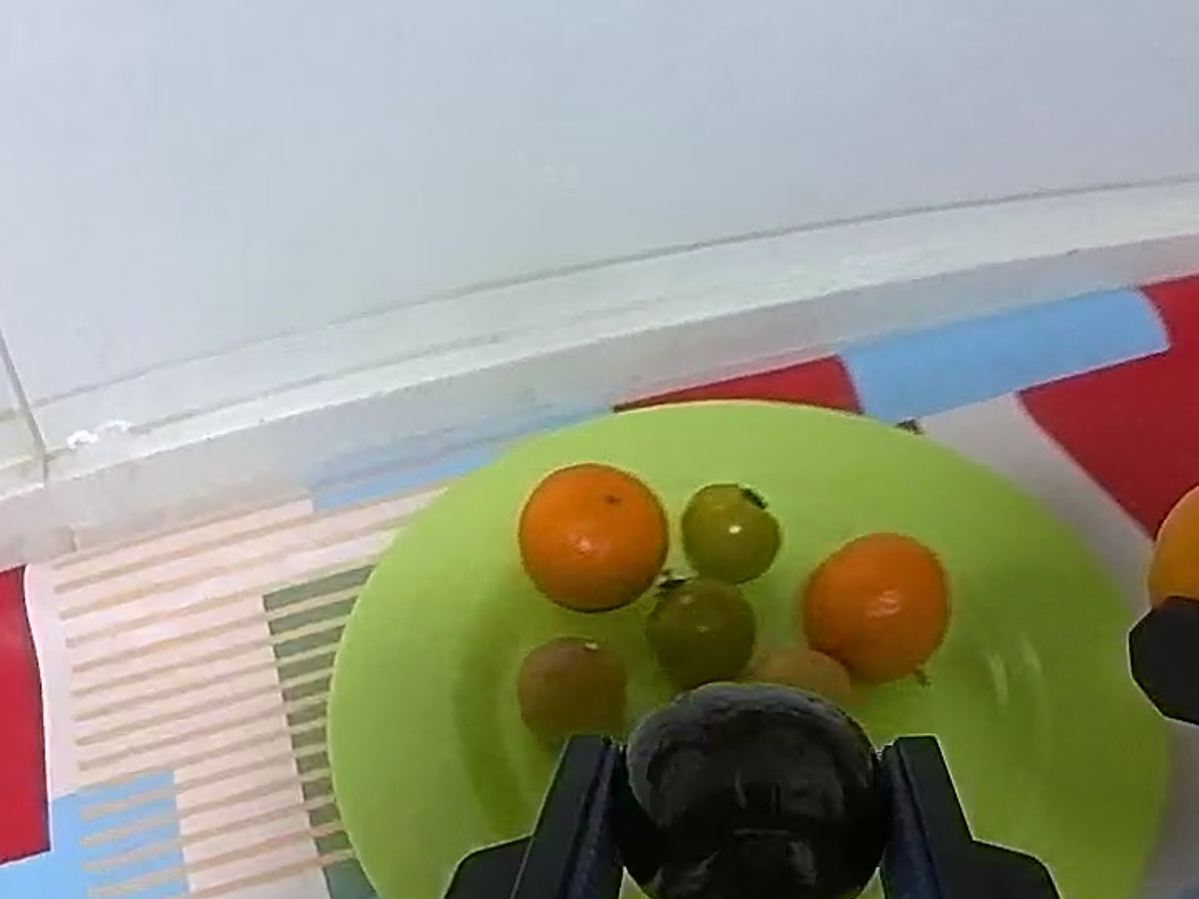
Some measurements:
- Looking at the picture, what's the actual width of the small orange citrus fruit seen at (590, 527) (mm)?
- Just about 41 mm.
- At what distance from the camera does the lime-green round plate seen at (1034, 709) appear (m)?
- Estimated at 0.265 m.
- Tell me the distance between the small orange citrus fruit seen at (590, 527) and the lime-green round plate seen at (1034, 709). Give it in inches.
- Just about 5.1 in.
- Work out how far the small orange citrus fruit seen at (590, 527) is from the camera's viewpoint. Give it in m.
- The small orange citrus fruit seen at (590, 527) sits about 0.269 m away.
